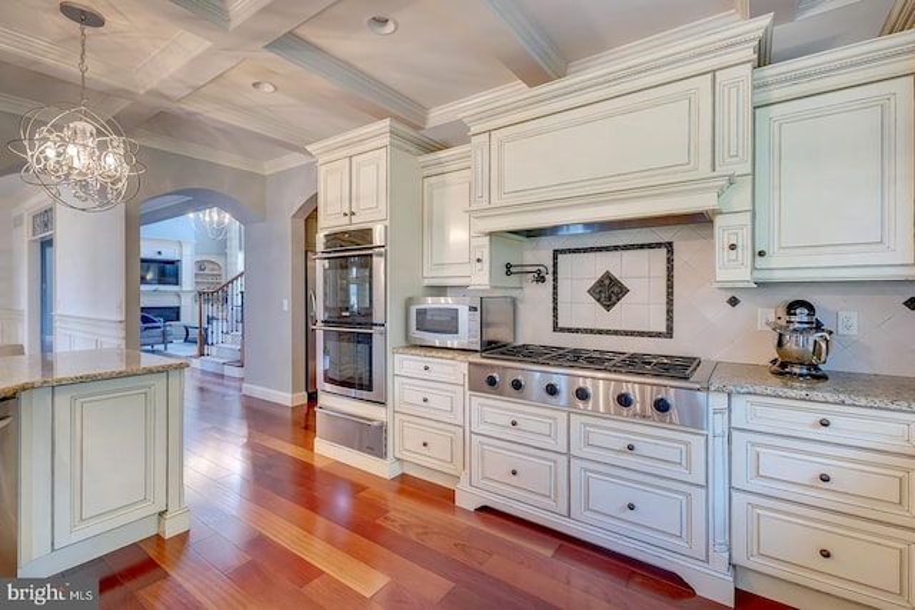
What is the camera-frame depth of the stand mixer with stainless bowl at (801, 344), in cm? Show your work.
Edges: (801, 299), (801, 378)
Real span parallel to the image plane ≈ 35.9 cm
Apparent span = 378 - 299 = 79 px
Focal length ≈ 430 px
Distance = focal length * real span / apparent span = 430 * 35.9 / 79 = 195.4 cm
